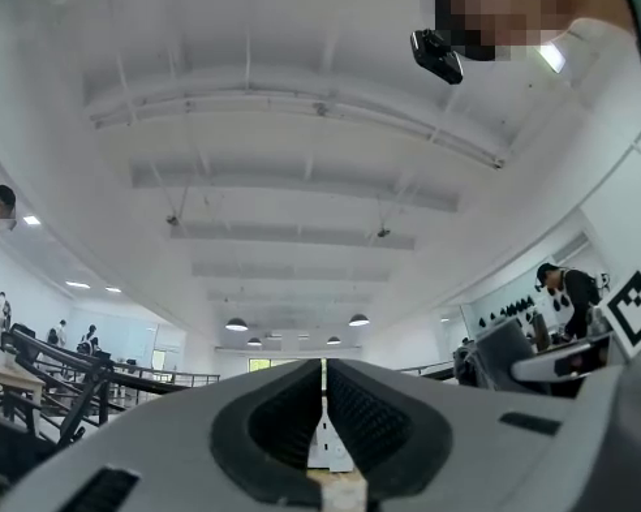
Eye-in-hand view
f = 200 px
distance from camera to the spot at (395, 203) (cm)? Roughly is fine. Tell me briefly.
Depth: 305 centimeters.
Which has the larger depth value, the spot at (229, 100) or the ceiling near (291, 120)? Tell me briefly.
Looks like the ceiling near (291, 120).
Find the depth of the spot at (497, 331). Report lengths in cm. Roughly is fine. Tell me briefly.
Somewhere near 19 centimeters.
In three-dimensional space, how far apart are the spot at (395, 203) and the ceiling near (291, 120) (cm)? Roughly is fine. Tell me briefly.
About 201 centimeters, straight-line.
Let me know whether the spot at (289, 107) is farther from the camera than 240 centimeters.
nope
